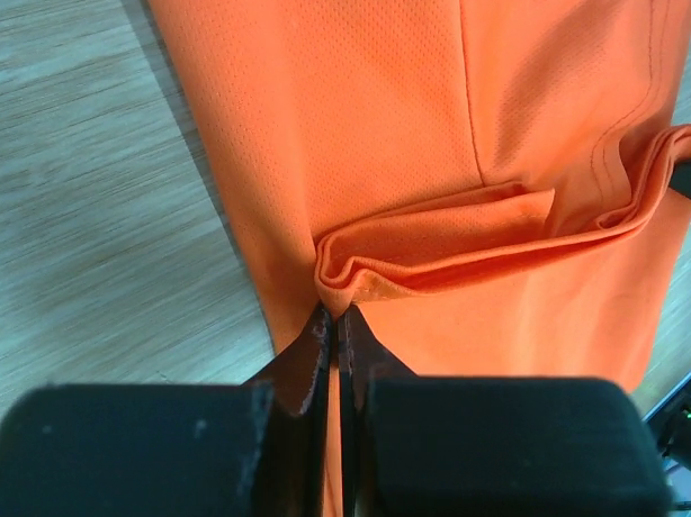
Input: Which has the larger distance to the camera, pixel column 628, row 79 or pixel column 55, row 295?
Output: pixel column 628, row 79
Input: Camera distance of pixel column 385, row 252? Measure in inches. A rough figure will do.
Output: 6
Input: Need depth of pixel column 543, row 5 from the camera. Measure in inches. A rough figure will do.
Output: 6
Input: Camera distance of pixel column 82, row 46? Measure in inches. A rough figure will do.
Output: 4
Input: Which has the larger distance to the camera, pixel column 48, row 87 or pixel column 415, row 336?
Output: pixel column 415, row 336
